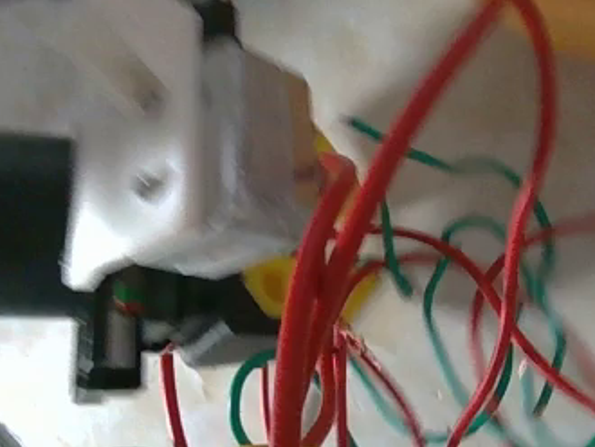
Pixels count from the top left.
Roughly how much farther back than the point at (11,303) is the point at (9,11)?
Looks like 164 mm.
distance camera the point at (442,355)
The camera is 251 mm from the point at (442,355).
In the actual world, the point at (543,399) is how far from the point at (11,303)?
Approximately 169 mm.
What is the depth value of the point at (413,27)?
Close to 271 mm.
